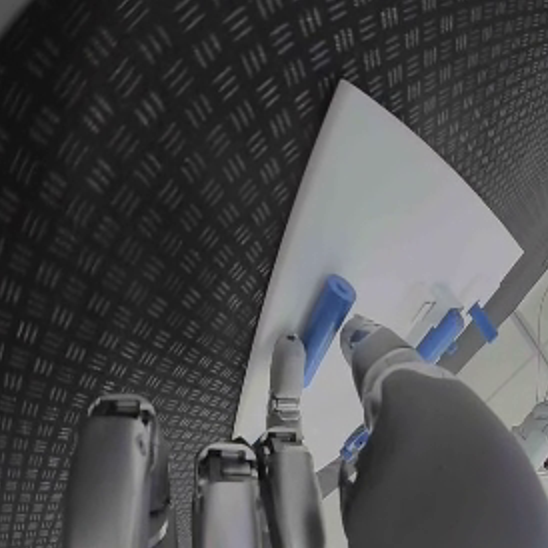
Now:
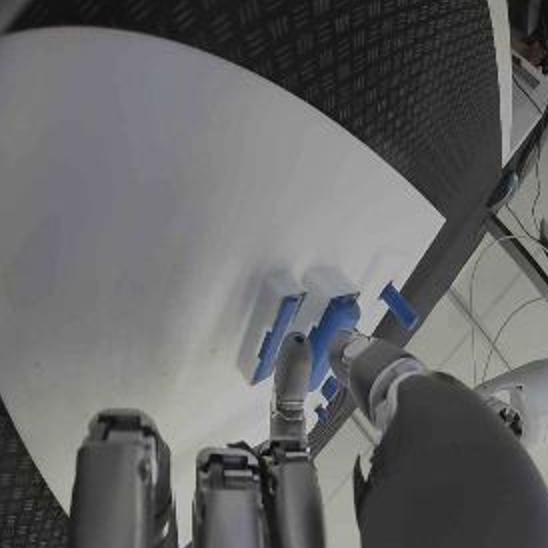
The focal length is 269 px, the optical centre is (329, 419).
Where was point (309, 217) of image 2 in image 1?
[444, 249]
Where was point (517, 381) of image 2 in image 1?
out of view
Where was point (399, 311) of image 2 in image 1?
[482, 327]
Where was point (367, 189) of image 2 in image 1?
[478, 231]
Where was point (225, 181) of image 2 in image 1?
[416, 221]
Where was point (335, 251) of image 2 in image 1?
[451, 273]
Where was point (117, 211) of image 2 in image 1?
[368, 225]
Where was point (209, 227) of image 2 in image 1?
[400, 247]
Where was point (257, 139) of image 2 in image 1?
[436, 199]
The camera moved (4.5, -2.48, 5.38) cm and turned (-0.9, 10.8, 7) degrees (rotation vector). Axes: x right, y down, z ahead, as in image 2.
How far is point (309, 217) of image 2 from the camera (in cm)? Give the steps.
Same point in image 1: (444, 249)
Lens distortion: too large to triangulate
Estimated depth: about 11.4 cm
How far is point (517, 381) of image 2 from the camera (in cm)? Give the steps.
Same point in image 1: out of view, so can't triangulate
Estimated depth: about 35.1 cm
